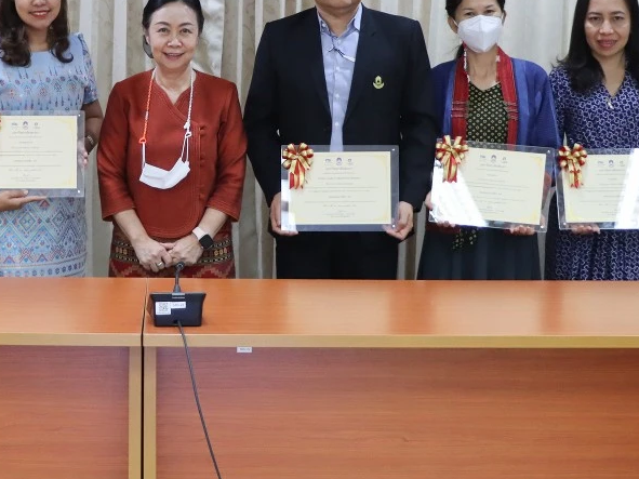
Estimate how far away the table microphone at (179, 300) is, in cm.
231.4
